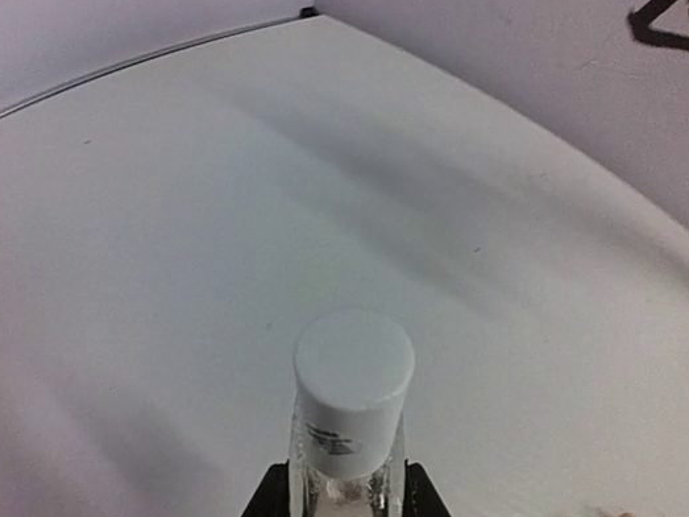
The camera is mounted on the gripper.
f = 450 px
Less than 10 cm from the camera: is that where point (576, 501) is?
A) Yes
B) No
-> B) No
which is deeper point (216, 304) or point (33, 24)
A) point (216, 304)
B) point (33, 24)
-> B) point (33, 24)
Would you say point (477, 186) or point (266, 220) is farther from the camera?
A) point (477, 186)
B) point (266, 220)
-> A) point (477, 186)
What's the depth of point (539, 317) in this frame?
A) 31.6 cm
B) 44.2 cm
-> A) 31.6 cm
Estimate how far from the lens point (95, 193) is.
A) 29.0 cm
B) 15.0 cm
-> A) 29.0 cm
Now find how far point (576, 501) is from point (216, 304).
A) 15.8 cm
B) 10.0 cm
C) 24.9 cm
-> C) 24.9 cm
